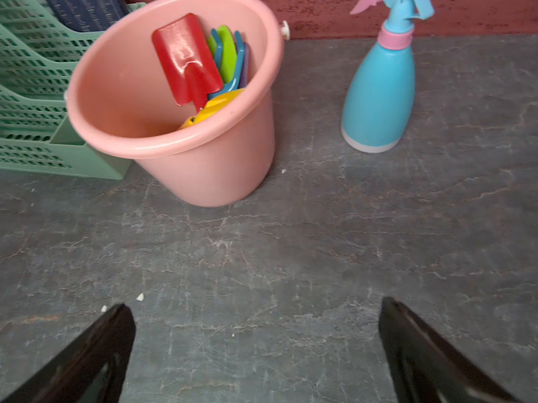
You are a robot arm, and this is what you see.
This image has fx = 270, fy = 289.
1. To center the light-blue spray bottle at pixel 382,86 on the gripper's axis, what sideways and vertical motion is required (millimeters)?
Right by 141 mm, up by 32 mm
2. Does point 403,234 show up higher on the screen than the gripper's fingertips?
Yes
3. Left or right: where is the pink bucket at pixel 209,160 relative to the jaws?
Left
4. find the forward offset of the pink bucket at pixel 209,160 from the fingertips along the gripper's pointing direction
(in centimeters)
17.2 cm
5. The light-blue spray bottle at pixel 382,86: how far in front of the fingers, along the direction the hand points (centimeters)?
23.9 cm
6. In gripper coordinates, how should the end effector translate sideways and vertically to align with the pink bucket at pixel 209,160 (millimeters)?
Left by 45 mm, down by 22 mm
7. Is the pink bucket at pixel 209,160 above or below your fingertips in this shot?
Above
